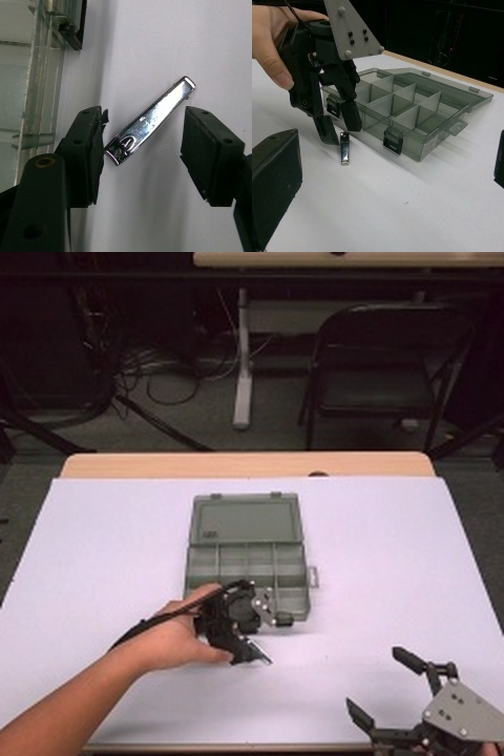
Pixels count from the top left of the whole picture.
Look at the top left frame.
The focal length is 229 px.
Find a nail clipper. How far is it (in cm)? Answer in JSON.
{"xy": [148, 120], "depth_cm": 11.2}
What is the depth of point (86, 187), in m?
0.066
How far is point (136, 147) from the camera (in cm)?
11.0
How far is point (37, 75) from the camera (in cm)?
8.1
